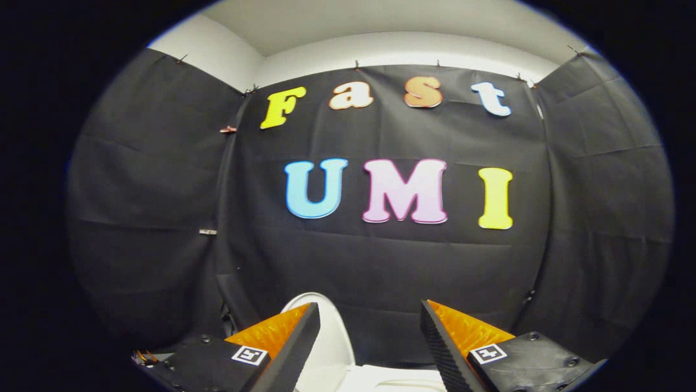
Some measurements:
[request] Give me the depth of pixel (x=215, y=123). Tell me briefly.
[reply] About 1033 millimeters from the camera.
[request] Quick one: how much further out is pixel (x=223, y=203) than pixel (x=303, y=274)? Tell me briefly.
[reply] Roughly 157 millimeters farther from the camera.
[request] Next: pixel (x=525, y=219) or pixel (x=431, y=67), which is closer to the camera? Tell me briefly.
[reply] Looks like pixel (x=525, y=219).
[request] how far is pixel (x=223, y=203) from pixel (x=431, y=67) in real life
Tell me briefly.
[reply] That's roughly 1510 millimeters.
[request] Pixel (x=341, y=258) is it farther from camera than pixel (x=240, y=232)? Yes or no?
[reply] no
